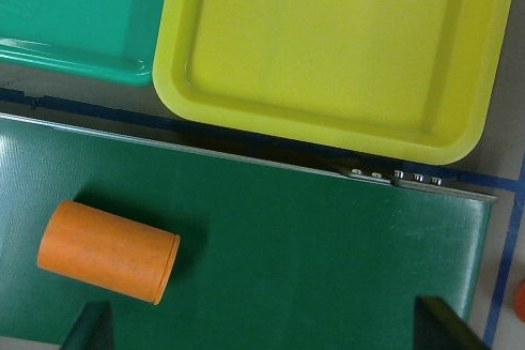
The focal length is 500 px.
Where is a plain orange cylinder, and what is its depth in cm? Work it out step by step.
Position in the image: (90, 245)
Edges: (45, 231), (170, 270)
Size in pixels = √((170 − 45)² + (270 − 231)²) = 131 px
Physical size ≈ 8.2 cm
Depth = focal length × physical size ÷ size in pixels = 500 × 8.2 ÷ 131 = 31.3 cm
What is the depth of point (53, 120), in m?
0.400
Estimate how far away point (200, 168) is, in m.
0.340
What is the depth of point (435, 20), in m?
0.407
